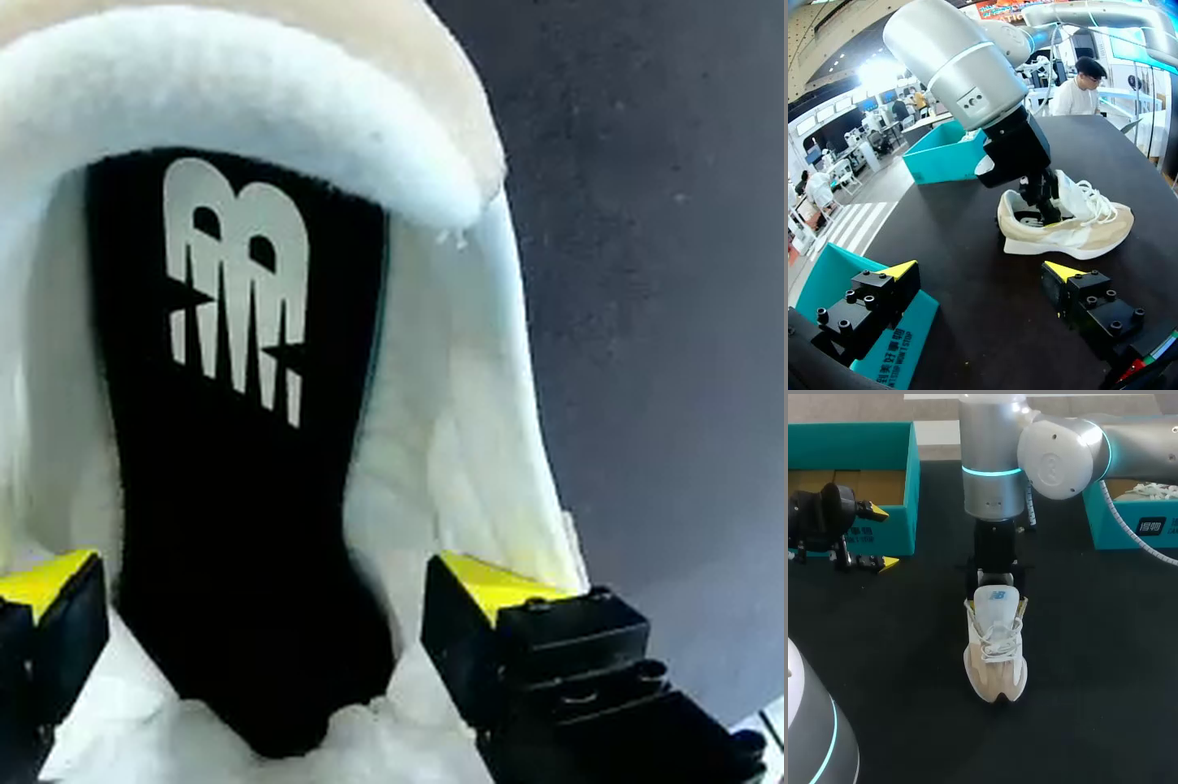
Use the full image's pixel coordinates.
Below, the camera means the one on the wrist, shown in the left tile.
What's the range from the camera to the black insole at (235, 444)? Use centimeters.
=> 13 cm
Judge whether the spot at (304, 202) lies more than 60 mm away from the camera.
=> yep
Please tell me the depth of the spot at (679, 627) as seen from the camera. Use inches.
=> 12 in
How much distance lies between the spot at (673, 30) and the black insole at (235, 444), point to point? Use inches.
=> 7 in
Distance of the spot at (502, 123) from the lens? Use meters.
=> 0.15 m
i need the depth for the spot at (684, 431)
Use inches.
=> 9 in
